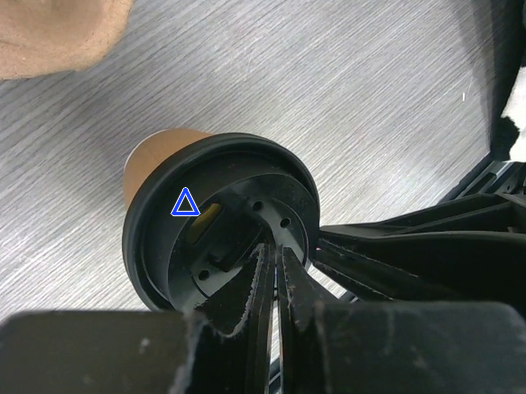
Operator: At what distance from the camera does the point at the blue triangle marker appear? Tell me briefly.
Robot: Close to 126 mm.
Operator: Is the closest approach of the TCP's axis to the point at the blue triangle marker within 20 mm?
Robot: no
